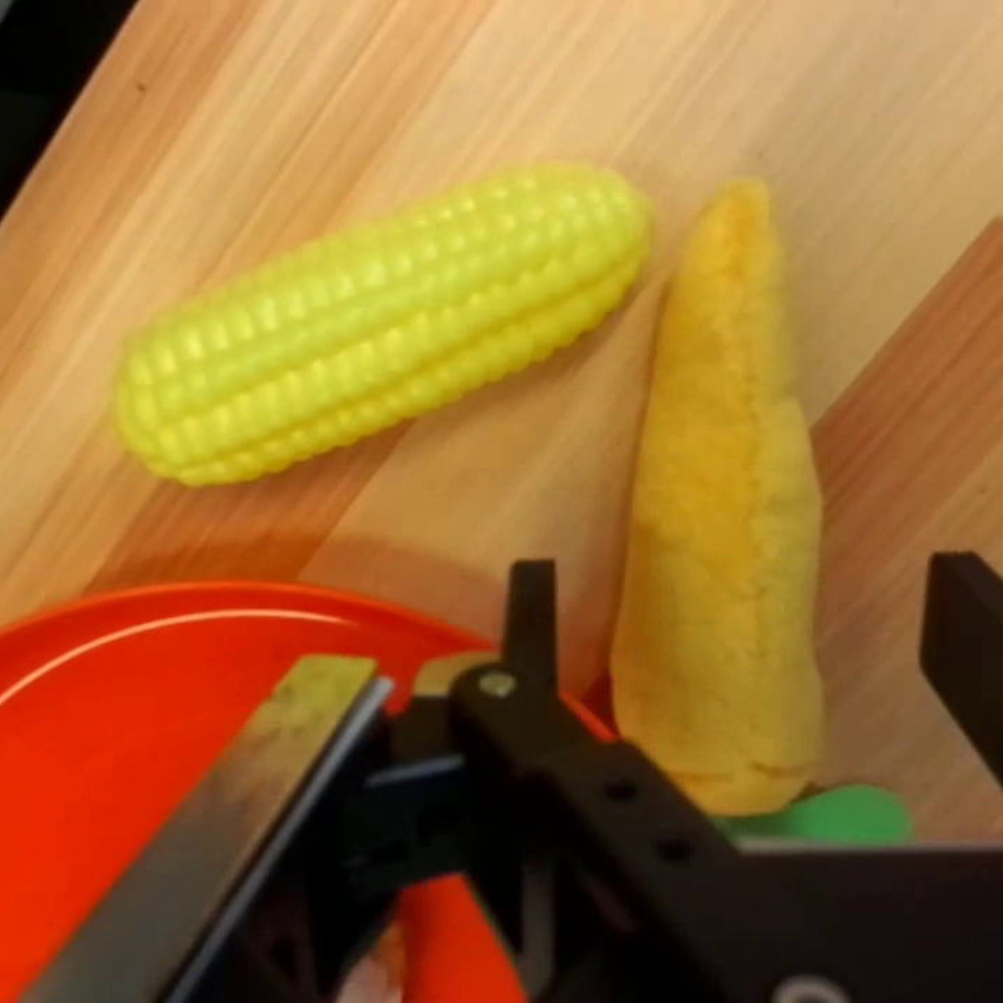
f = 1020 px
Input: From the image, estimate how long the yellow corn cob @ (386, 328) really is.
Output: Approximately 3.5 inches
Input: distance from the carrot @ (727, 475) to the yellow corn cob @ (386, 328)?
Output: Approximately 2.3 inches
Input: Width of the yellow corn cob @ (386, 328) please.
Output: Approximately 1.2 inches
